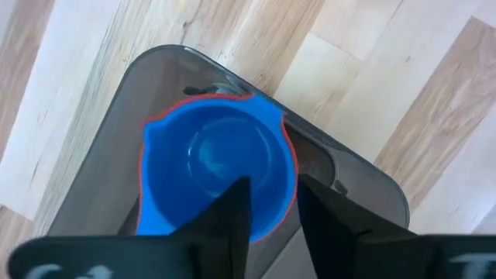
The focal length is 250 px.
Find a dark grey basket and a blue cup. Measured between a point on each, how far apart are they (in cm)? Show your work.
Dark grey basket: at (116, 123), depth ~ 19.6 cm
Blue cup: at (206, 167), depth ~ 17.9 cm
Gap across the image ~ 8.1 cm
Depth gap = 19.6 - 17.9 = 1.7 cm
Distance = sqrt(gap across the image**2 + depth gap**2) = sqrt(8.1**2 + 1.7**2) = 8.3 cm
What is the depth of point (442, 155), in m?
0.177
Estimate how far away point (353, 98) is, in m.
0.177
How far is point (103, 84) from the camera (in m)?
0.192
